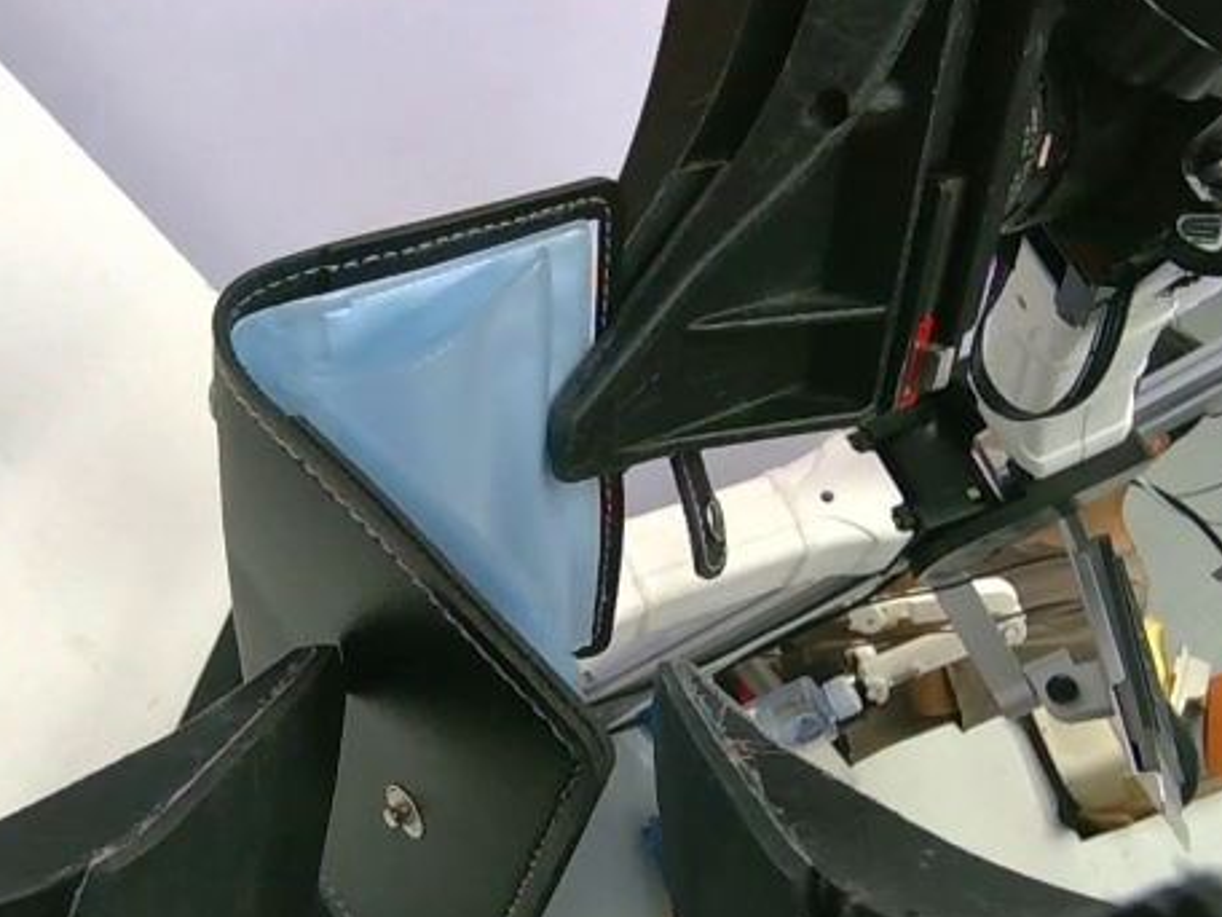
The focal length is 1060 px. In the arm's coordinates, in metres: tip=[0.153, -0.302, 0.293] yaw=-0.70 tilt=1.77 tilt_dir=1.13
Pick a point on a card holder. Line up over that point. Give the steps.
Card holder: at (464, 752)
Going straight down, the gripper lands: left of the image
Error right in the image ≈ -0.005 m (measured parallel to the ground, though from here the point appears right of the landing spot)
Error up in the image ≈ -0.021 m
Image right, in the arm's axes = (cos(yaw), sin(yaw)) = (cos(-0.70), sin(-0.70)) = (0.765, -0.644)
Image up, in the arm's axes = (-sin(yaw), cos(yaw)) = (0.644, 0.765)
Move = error right × image right + error up × image up = -0.005 × (0.765, -0.644) + (-0.021) × (0.644, 0.765) = (-0.017, -0.013) m
New position = tip + move = (0.153, -0.302) + (-0.017, -0.013) = (0.136, -0.315) m
Length of the move = √((-0.017)² + (-0.013)²) = 0.021 m
Already lined up (within 0.02 m)? 0.021 ≥ 0.02, so no
